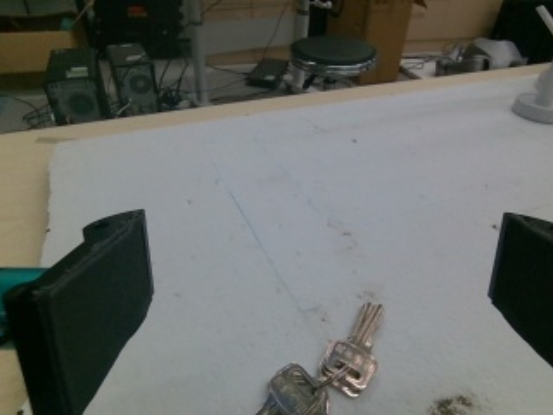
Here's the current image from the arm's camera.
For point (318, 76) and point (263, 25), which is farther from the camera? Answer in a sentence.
Point (263, 25) is the more distant one.
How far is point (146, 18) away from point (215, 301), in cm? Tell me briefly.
About 247 cm.
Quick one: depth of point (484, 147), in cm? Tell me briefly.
Around 38 cm.
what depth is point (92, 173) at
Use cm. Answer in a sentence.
Its depth is about 31 cm.
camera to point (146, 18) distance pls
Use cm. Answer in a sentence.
I'd say 225 cm.
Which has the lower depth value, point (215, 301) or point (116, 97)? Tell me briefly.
Point (215, 301), by the look of it.
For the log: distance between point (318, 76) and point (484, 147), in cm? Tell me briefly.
Best guess: 98 cm.
